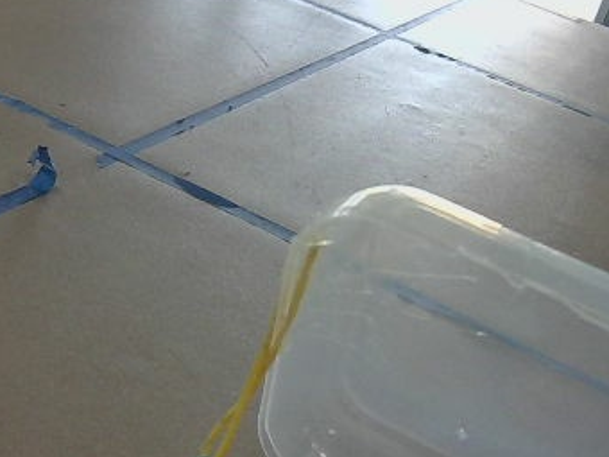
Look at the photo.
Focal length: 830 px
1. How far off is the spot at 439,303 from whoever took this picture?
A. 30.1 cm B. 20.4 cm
B.
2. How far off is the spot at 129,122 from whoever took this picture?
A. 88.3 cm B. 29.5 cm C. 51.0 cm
C.
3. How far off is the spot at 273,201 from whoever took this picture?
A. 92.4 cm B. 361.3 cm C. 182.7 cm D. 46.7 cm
D.
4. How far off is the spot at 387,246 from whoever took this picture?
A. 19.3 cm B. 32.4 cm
A.
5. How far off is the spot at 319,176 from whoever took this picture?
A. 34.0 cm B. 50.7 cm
B.
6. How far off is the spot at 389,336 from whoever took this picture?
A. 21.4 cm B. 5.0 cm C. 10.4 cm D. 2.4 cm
A.
